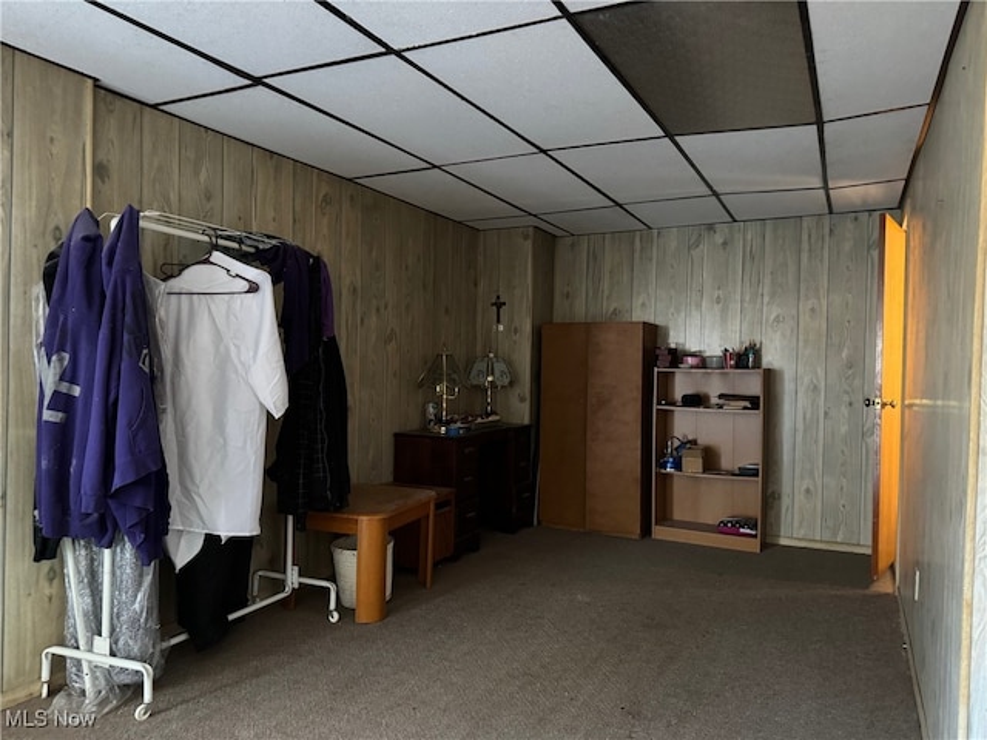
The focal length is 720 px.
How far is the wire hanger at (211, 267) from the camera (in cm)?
288.3
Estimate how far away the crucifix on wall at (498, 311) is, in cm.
566.0
